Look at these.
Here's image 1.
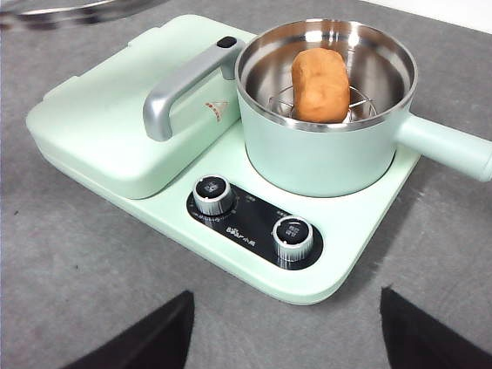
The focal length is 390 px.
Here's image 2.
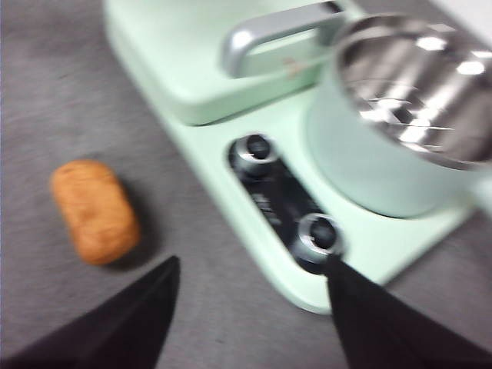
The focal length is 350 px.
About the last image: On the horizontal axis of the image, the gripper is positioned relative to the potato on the right.
